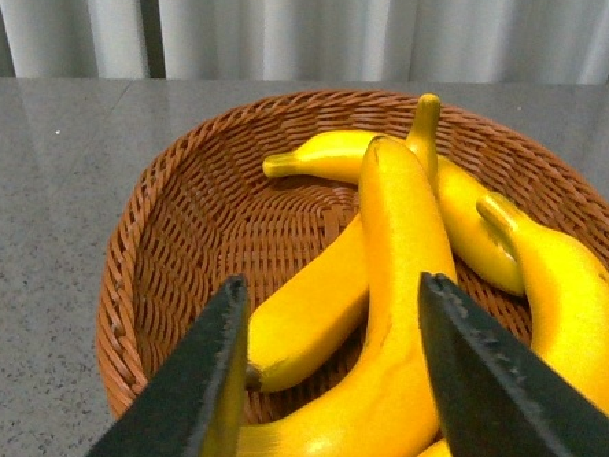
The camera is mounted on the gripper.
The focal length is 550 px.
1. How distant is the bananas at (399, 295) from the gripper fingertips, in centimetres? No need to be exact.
About 14 centimetres
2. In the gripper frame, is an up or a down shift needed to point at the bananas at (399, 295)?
Down
